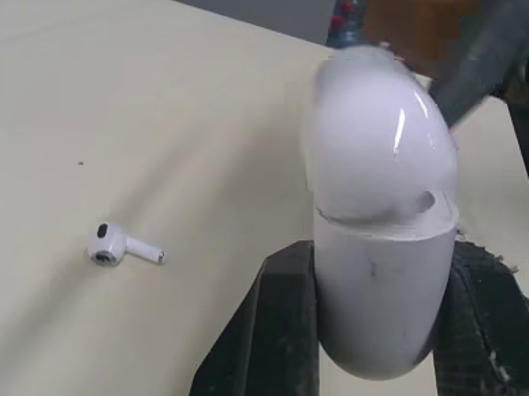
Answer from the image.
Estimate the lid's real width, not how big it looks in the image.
1.9 centimetres
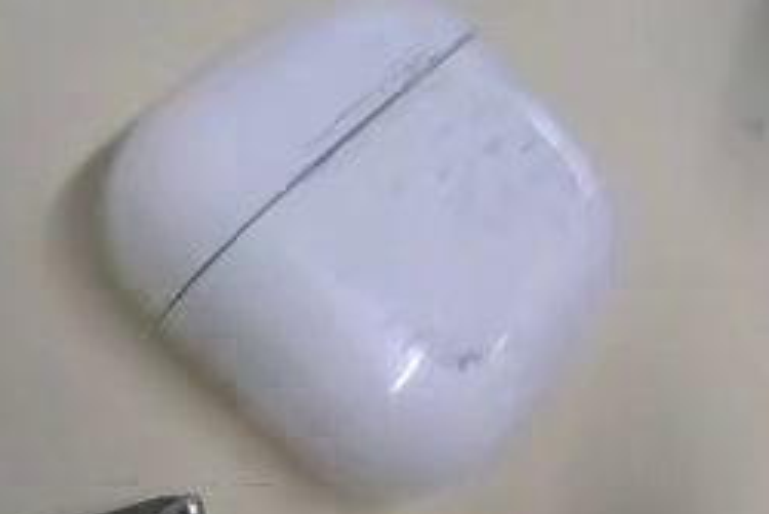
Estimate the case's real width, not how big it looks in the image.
4.1 centimetres
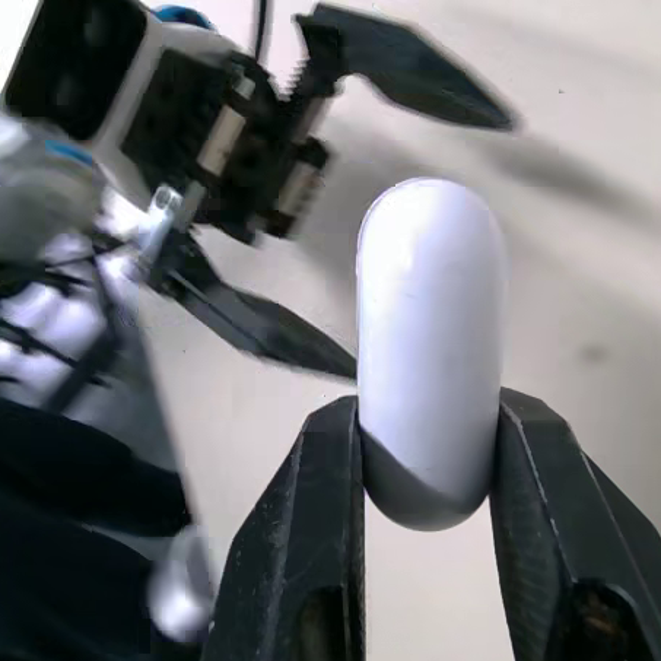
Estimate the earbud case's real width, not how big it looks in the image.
2.0 centimetres
